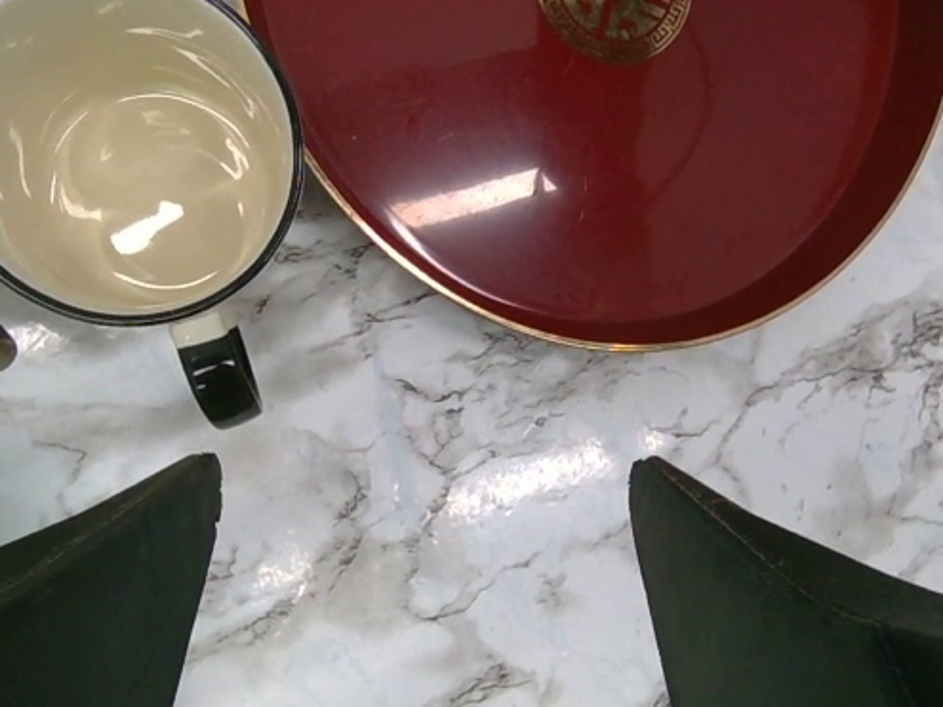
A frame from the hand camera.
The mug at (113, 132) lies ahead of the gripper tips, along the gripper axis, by 14.9 cm.
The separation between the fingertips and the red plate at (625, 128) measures 21.2 cm.
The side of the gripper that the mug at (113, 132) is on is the left.
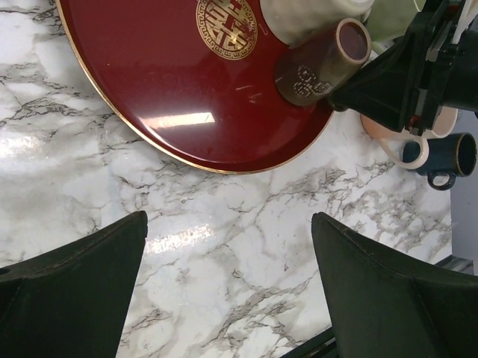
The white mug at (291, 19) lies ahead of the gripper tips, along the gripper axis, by 23.3 cm.
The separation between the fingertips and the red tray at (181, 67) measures 18.2 cm.
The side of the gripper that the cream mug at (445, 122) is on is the right.
